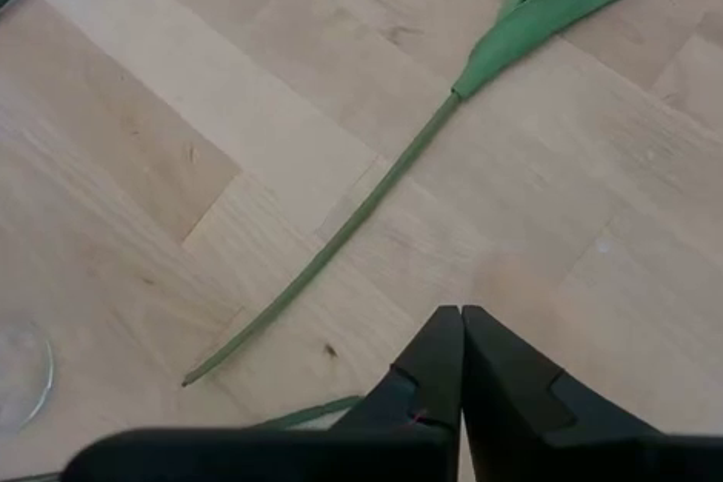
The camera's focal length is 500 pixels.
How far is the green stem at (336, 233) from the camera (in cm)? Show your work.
Actual size ≈ 16.9 cm
Endpoints: (207, 372), (460, 103)
Size in pixels = √((460 − 207)² + (372 − 103)²) = 369 px
Depth = focal length × actual size ÷ size in pixels = 500 × 16.9 ÷ 369 = 22.9 cm
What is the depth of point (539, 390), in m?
0.068
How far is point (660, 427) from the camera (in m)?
0.190
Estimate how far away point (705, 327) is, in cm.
19.4
